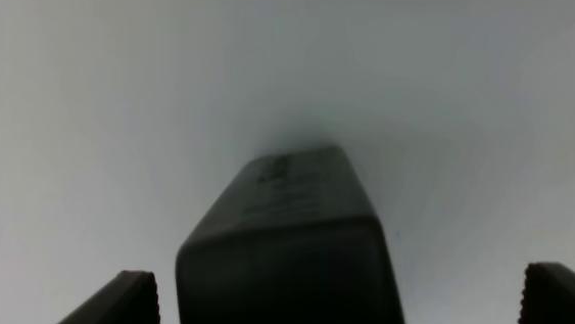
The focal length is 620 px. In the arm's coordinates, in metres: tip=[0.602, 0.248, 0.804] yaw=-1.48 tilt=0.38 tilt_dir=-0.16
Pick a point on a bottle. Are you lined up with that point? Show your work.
Bottle: pixel (290, 266)
Spot straight below the gripper: (342, 286)
Offset right in the image: about -0.012 m
Offset up in the image: about 0.010 m
Image right, in the arm's axes = (cos(yaw), sin(yaw)) = (cos(-1.48), sin(-1.48)) = (0.091, -0.996)
Image up, in the arm's axes = (-sin(yaw), cos(yaw)) = (0.996, 0.091)
Move = offset right * image right + offset up * image up = -0.012 * (0.091, -0.996) + 0.010 * (0.996, 0.091) = (0.009, 0.013) m
Goal = tip + move = (0.602, 0.248) + (0.009, 0.013) = (0.611, 0.261) m
Distance to move = sqrt(0.009^2 + 0.013^2) = 0.016 m
Lined up (within 0.02 m)? 0.016 < 0.02, so yes
